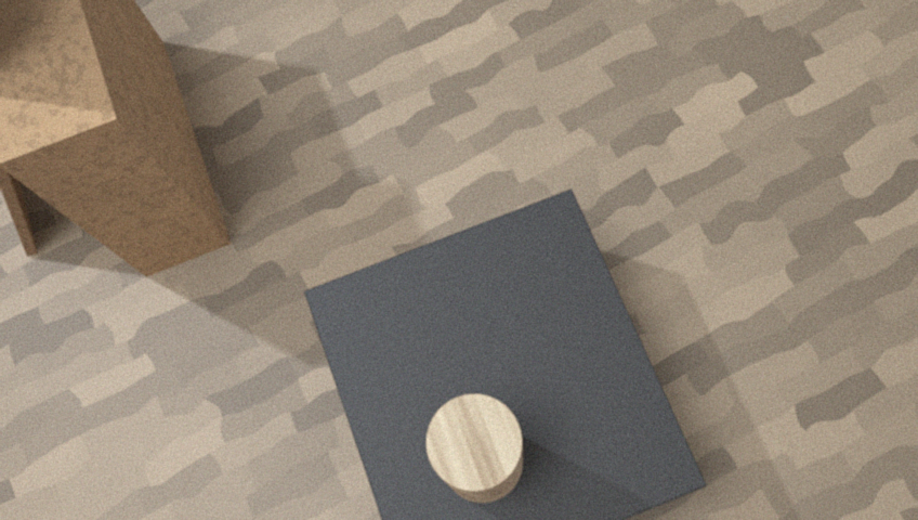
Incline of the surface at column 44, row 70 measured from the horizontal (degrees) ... 0°
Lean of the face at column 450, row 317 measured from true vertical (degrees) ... 90°
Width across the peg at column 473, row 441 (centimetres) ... 3 centimetres
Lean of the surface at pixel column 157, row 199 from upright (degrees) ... 0°
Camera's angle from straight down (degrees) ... 18°
